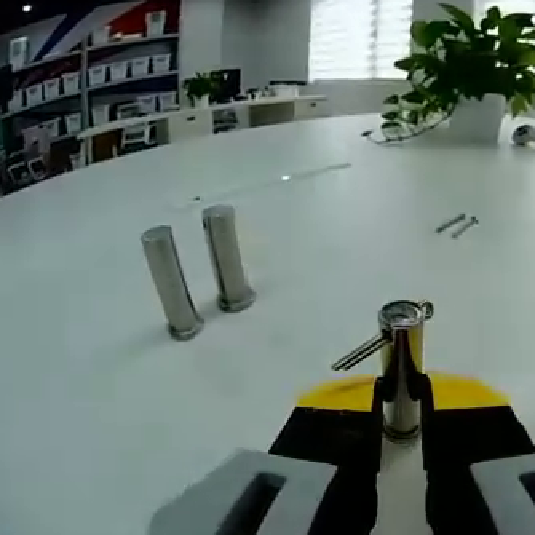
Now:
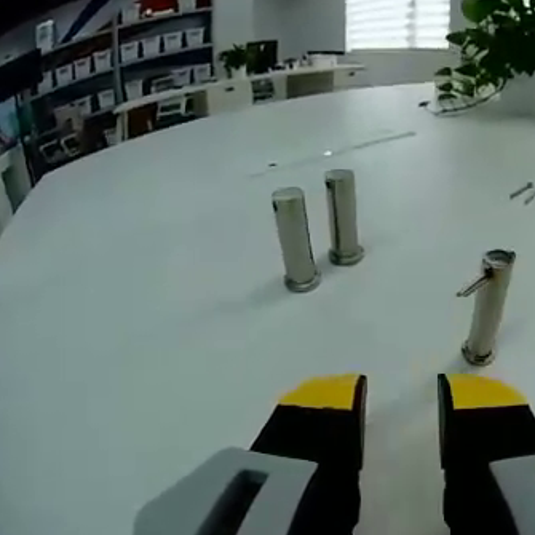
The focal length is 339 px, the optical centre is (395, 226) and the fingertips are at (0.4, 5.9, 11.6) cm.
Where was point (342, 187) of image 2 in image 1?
[222, 226]
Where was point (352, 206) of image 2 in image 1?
[233, 247]
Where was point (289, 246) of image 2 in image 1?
[165, 292]
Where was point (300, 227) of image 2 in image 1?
[173, 270]
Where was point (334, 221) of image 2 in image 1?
[216, 263]
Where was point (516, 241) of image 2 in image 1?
[434, 283]
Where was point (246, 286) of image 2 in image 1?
[139, 330]
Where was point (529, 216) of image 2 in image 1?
[459, 251]
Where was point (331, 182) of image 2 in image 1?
[207, 221]
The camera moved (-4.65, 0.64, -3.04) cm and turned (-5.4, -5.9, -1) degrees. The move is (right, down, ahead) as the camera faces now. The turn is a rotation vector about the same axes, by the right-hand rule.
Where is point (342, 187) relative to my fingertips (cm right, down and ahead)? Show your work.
Match in image 1: (222, 226)
Lens distortion: too large to triangulate
Estimated depth ≈ 21.4 cm
Right of the camera = (x − centre x) × depth / focal length = (342 − 395) × 21.4 / 339 = -3.3 cm
Down from the camera = (y − centre y) × depth / focal length = (187 − 226) × 21.4 / 339 = -2.5 cm
From the fingertips = (right, down, depth) − fingertips = (-3.3, -2.5, 21.4) − (0.4, 5.9, 11.6) = (-3.7, -8.4, 9.8) cm
Between the fingers? no
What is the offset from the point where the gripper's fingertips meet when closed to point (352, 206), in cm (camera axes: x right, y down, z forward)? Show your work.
Match in image 1: (233, 247)
Lens distortion: too large to triangulate
Estimated depth ≈ 22.5 cm
Right of the camera = (x − centre x) × depth / focal length = (352 − 395) × 22.5 / 339 = -2.9 cm
Down from the camera = (y − centre y) × depth / focal length = (206 − 226) × 22.5 / 339 = -1.3 cm
From the fingertips = (right, down, depth) − fingertips = (-2.9, -1.3, 22.5) − (0.4, 5.9, 11.6) = (-3.3, -7.2, 10.9) cm
Between the fingers? no
